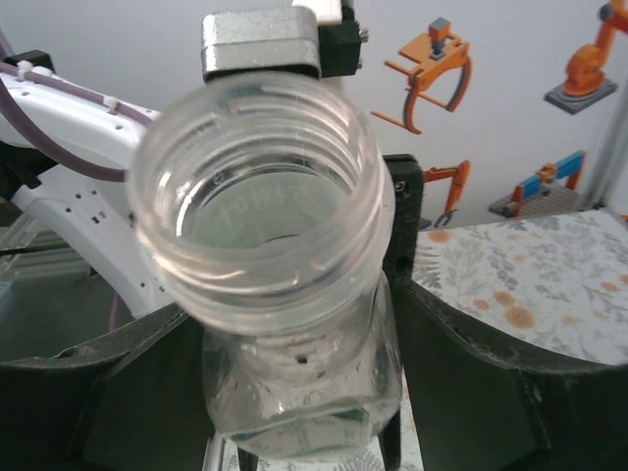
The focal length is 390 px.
whats the distance to the bottle from the gripper fingers
A: 2 inches
B: 1 inch
Answer: A
